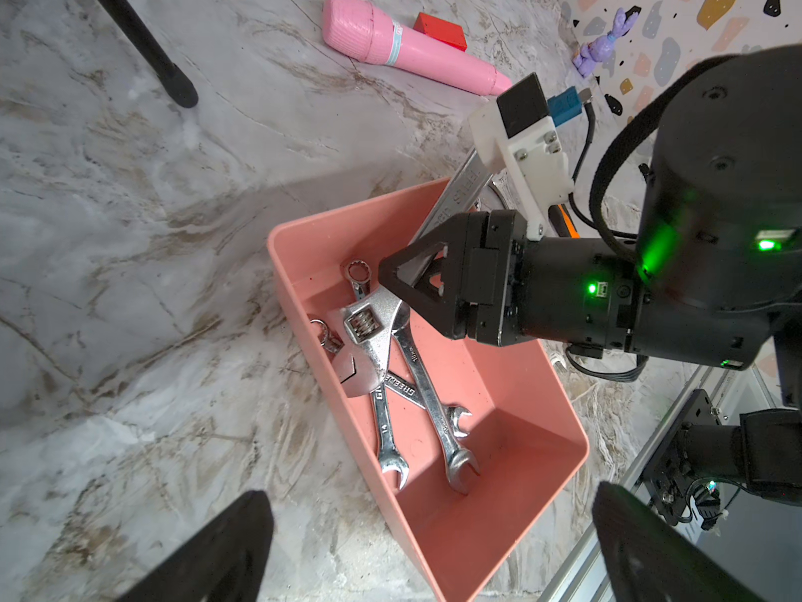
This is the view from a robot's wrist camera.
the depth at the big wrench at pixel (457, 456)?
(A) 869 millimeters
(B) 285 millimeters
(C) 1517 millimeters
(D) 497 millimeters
(B)

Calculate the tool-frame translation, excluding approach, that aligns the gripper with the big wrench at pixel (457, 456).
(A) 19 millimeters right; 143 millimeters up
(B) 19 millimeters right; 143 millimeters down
(B)

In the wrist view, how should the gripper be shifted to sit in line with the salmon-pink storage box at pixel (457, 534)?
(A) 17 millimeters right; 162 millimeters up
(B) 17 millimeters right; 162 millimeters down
(B)

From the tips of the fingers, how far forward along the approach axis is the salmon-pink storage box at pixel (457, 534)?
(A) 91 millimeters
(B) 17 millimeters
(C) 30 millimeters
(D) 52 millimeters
(A)

